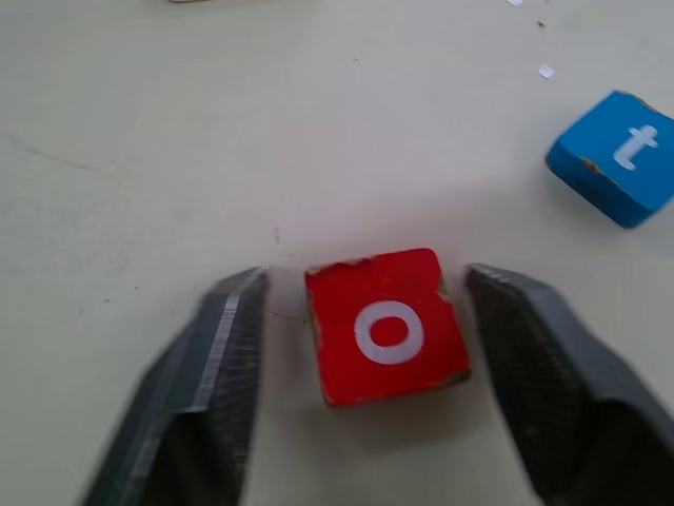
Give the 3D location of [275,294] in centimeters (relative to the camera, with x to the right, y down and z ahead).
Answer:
(-1.4, 1.1, 10.6)

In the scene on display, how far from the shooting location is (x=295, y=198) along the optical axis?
11.7cm

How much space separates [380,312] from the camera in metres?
0.095

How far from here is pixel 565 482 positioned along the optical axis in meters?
0.066

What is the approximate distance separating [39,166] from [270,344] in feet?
0.288

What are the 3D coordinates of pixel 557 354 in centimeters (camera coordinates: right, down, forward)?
(3.6, 1.6, 6.6)

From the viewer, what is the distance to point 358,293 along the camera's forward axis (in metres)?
0.097

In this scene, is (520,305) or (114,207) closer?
(520,305)

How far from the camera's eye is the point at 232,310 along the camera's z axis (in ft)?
0.256

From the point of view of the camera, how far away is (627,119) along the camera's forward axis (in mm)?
113

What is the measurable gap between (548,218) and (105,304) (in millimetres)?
122

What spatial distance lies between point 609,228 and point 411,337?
0.071 m

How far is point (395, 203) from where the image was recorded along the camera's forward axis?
0.116 metres

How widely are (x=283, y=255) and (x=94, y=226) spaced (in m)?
0.054

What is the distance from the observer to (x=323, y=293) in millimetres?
96

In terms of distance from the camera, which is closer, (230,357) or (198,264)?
(230,357)

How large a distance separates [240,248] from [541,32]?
0.415ft

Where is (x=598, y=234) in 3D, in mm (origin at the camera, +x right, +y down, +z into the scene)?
(75, -5, 116)

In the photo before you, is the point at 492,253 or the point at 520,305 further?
the point at 492,253

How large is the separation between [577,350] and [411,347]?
0.035 metres

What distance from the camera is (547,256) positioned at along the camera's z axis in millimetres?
112
